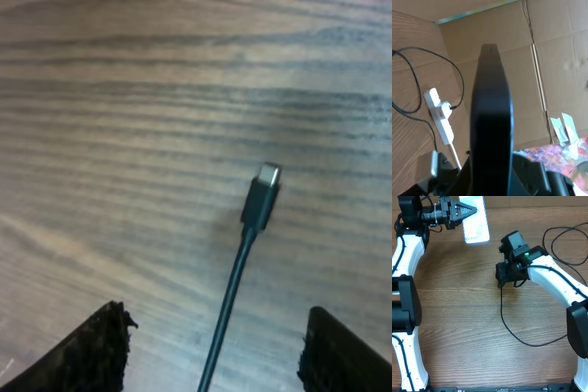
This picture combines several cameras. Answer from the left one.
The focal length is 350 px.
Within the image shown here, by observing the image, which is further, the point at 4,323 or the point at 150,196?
the point at 4,323

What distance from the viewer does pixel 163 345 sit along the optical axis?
0.176m

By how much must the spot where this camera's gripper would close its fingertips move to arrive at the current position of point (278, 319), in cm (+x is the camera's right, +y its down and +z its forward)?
(3.0, 2.1, 6.2)

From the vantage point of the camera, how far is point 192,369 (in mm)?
173

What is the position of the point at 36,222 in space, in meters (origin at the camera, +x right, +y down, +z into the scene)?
(-0.082, 0.014, 0.189)

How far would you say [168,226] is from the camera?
0.167 m

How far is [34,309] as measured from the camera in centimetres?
19.7

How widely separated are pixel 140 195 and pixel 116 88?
0.167 feet

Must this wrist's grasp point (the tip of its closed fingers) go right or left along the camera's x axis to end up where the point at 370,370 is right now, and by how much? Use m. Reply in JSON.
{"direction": "right", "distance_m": 0.024}

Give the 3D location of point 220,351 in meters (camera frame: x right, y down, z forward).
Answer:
(0.012, 0.074, 0.167)

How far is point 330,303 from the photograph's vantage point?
149 millimetres

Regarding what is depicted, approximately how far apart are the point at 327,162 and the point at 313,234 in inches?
1.22

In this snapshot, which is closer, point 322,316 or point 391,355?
point 322,316

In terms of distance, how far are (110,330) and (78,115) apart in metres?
0.123

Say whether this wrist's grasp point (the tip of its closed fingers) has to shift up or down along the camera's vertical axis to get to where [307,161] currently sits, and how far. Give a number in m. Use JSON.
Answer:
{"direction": "up", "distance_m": 0.049}

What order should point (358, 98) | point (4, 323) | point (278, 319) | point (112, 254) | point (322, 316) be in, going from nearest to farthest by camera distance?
point (322, 316)
point (358, 98)
point (278, 319)
point (112, 254)
point (4, 323)

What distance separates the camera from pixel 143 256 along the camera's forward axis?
0.568ft

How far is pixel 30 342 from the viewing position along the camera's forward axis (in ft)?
0.657

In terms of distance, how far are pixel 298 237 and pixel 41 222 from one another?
5.11 inches

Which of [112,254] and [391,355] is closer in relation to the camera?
[391,355]

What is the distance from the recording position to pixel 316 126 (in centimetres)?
14.2

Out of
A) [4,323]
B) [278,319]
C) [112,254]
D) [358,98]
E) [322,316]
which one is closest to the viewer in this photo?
[322,316]

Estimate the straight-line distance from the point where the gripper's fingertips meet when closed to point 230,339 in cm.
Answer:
7.8

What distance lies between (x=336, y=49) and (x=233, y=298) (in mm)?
115

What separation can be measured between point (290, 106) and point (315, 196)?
0.129ft

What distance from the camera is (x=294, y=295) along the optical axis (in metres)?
0.153

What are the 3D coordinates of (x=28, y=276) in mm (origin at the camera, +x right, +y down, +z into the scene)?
(-89, 43, 195)
